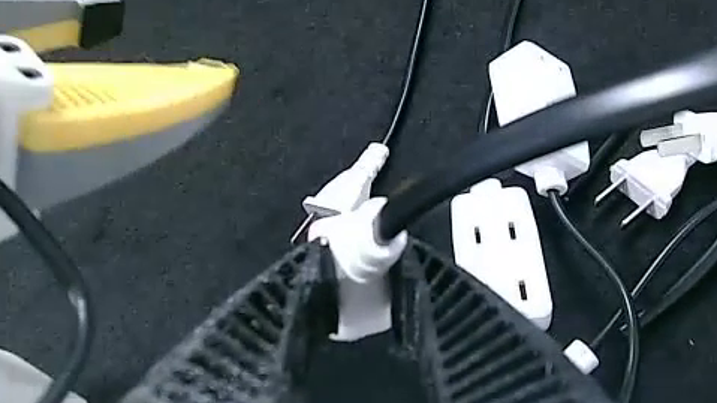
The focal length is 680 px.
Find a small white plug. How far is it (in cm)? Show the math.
Location: (650, 179)
Edges: (611, 169), (673, 200)
Span in the image = sqrt((673 - 611)^2 + (200 - 169)^2) = 69 px
Real span ≈ 2.3 cm
Depth = focal length * real span / span in the image = 680 * 2.3 / 69 = 22.7 cm
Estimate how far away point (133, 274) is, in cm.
26.1
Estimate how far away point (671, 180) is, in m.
0.232
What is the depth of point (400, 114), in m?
0.275
